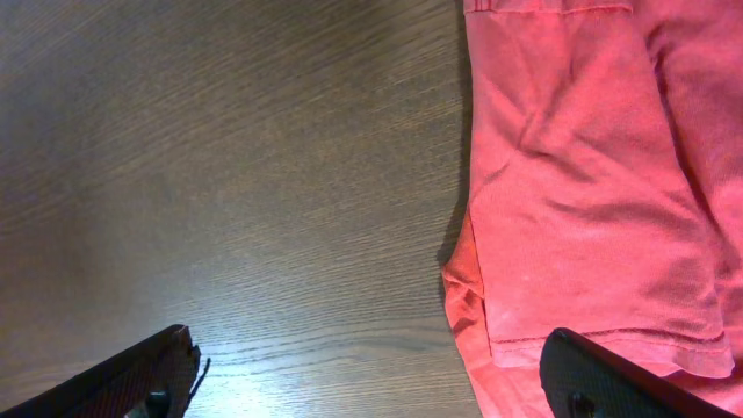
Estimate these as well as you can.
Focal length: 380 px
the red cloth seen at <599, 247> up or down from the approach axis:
Down.
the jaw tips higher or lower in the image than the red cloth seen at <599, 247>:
Lower.
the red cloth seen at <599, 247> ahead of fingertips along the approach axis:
9.4 cm.
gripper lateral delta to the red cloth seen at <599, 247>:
11.7 cm right.
